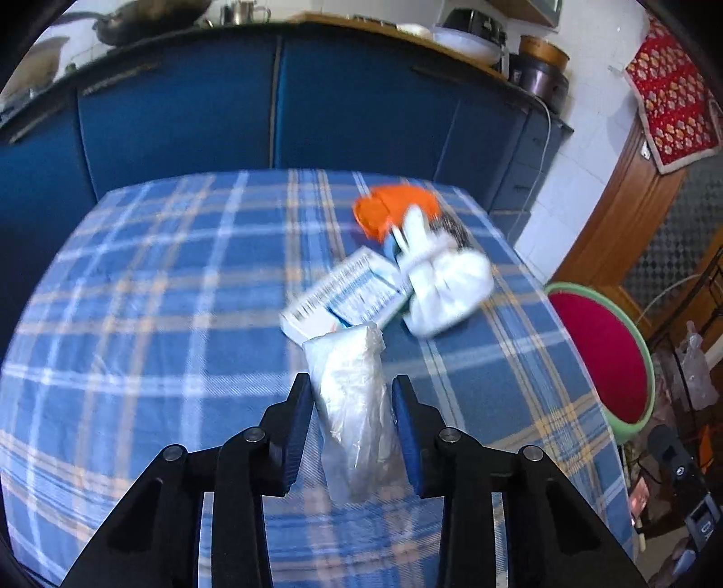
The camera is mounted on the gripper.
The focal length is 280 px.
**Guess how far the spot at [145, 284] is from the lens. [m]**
Roughly 0.181 meters from the viewpoint.

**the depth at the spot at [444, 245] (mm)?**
About 168 millimeters.

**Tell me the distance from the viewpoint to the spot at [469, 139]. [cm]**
The spot at [469, 139] sits about 66.4 centimeters away.

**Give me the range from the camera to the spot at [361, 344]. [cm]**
About 11.4 centimeters.

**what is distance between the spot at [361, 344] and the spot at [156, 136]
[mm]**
approx 524 millimeters

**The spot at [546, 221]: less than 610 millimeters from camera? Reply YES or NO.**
NO.

